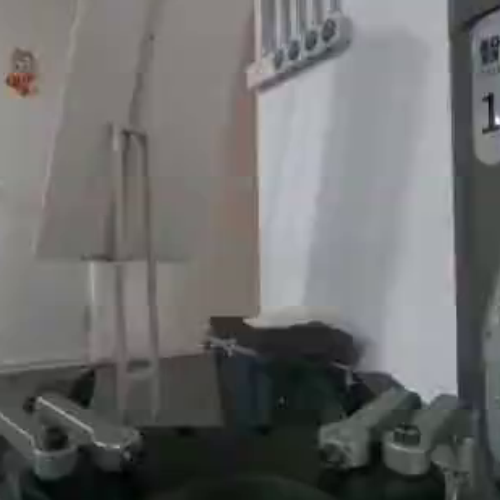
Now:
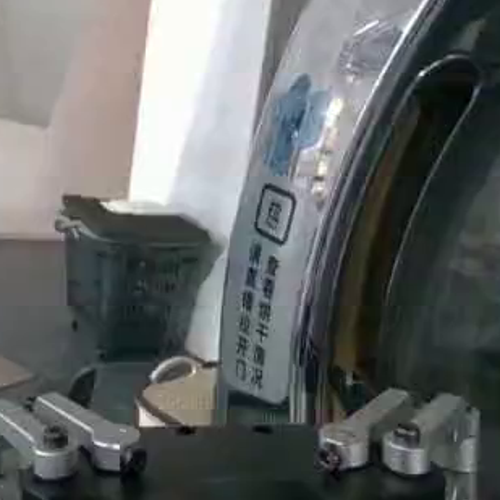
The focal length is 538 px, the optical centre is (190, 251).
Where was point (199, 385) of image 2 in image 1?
hidden
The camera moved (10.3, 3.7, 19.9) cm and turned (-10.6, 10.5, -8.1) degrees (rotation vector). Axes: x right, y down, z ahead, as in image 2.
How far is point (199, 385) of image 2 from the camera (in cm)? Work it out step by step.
In image 1: hidden, so can't triangulate
Estimated depth ≈ 94.6 cm
